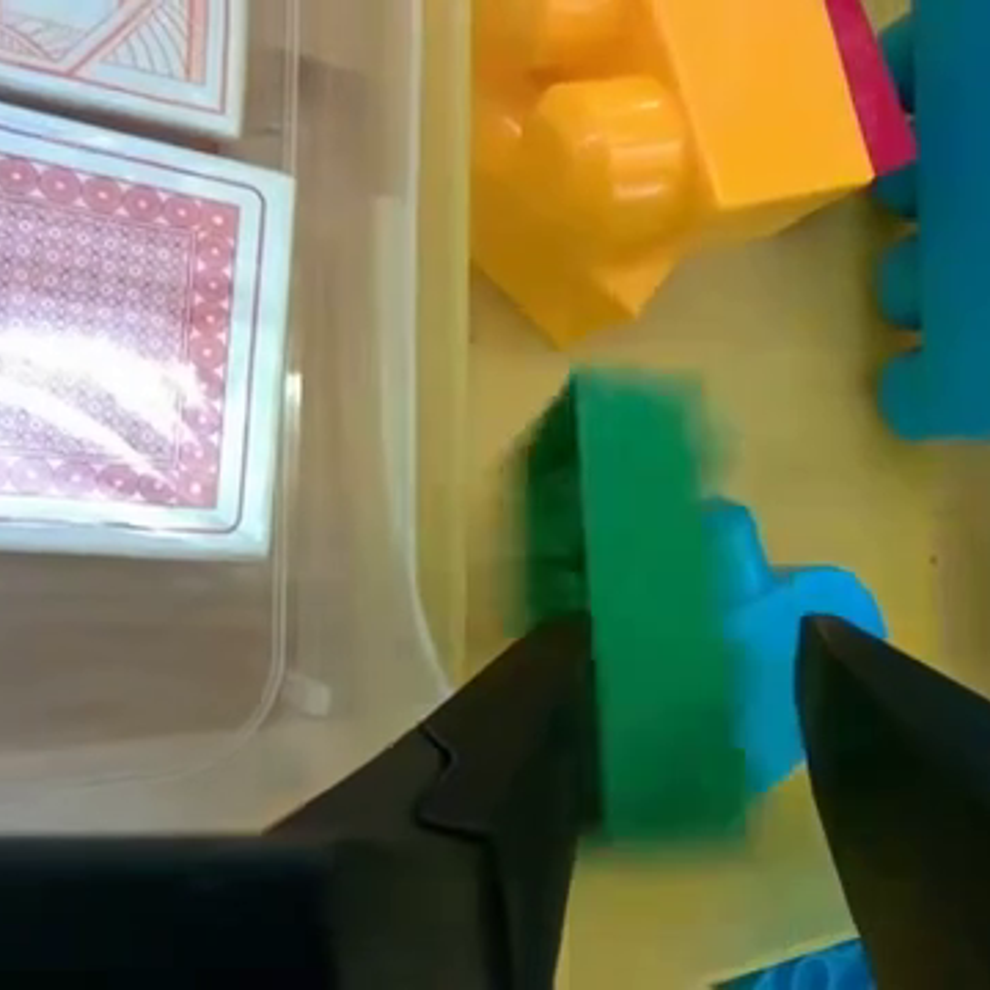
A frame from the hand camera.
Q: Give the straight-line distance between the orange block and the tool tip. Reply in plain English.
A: From the end effector fingertips to the orange block it is 87mm.
